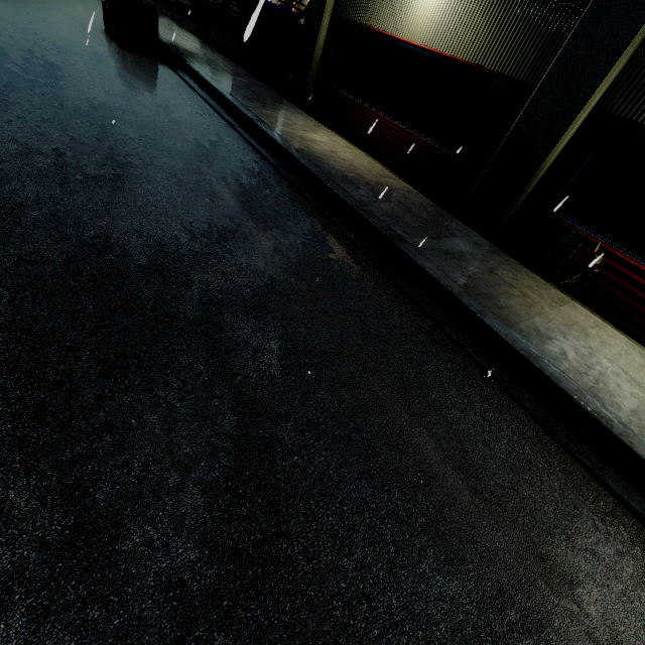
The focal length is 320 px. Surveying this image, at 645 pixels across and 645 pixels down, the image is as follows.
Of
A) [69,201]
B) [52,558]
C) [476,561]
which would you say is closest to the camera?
[52,558]

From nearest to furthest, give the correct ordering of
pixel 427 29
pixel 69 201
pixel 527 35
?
pixel 69 201, pixel 527 35, pixel 427 29

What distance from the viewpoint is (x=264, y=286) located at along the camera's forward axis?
3.48m

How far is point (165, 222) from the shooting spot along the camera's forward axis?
377 centimetres

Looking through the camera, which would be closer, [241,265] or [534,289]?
[241,265]

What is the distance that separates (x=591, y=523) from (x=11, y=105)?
27.7ft

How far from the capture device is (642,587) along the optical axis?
2350mm

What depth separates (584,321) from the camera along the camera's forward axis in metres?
5.00

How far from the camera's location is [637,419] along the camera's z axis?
3.46 m

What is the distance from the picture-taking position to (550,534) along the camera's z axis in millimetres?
2418

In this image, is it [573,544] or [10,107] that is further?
[10,107]

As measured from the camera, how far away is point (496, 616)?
1906 mm

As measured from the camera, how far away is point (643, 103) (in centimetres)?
491

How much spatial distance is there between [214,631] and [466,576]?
150 centimetres

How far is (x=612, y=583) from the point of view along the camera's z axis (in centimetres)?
230

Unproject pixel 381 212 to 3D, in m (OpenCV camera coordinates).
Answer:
(1.04, -1.94, 5.67)

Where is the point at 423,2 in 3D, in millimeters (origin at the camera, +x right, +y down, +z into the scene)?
(2283, -7213, 7270)

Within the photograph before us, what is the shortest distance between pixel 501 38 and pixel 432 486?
8.15m

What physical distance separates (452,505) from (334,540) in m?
0.96

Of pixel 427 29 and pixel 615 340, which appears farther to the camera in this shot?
pixel 427 29

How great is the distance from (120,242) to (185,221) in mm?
879

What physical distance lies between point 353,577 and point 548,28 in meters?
8.50

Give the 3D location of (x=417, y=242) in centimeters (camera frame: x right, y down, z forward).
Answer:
(153, -128, 517)
